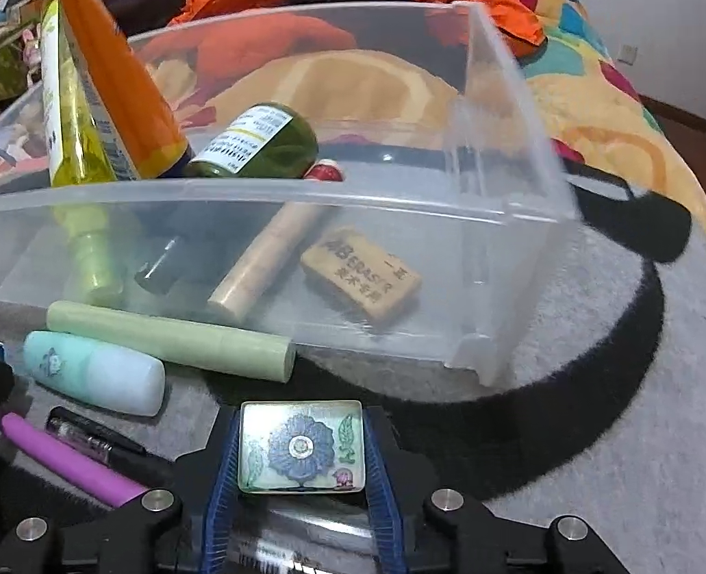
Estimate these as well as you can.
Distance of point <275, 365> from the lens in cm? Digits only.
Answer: 13.1
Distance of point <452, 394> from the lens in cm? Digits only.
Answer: 13.6
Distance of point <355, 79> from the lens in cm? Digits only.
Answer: 21.2
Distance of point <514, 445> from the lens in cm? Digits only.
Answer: 12.4
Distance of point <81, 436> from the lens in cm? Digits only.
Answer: 12.1
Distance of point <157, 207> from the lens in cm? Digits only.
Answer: 9.5
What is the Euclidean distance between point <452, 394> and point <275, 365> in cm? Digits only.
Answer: 6.0
